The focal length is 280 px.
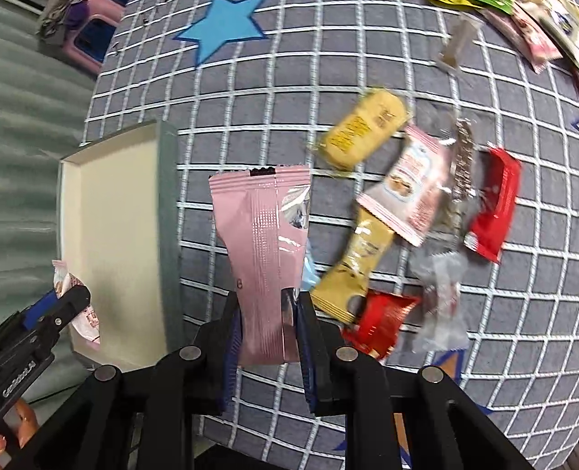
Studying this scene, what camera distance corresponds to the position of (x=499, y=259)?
0.187m

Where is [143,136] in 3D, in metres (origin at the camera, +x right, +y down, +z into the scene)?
(-0.181, -0.123, 0.302)

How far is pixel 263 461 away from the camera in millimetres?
251

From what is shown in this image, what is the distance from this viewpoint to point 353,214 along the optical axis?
22.8cm

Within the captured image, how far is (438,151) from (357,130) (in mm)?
69

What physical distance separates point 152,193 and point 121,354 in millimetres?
226

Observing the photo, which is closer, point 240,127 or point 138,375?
point 138,375

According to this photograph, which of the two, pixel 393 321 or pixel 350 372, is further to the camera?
pixel 393 321

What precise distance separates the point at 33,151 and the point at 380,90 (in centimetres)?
85.5

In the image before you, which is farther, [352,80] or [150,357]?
[150,357]

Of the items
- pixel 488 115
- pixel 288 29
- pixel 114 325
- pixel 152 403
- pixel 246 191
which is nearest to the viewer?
pixel 152 403

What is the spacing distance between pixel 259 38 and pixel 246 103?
8.5cm

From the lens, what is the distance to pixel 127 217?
309mm

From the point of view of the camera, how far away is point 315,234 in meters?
0.237

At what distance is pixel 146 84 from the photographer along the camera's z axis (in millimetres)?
309

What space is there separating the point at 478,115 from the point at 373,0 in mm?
164

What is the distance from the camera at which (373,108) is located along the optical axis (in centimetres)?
20.8

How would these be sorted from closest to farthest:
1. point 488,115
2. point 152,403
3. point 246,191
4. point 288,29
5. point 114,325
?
point 152,403 < point 246,191 < point 488,115 < point 288,29 < point 114,325

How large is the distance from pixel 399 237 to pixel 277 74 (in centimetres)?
19.2

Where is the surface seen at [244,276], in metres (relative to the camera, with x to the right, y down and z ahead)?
(-0.018, 0.017, 0.113)

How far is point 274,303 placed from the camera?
0.113 metres

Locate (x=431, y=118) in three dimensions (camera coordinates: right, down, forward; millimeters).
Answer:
(123, -98, 205)

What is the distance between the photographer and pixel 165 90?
295 millimetres
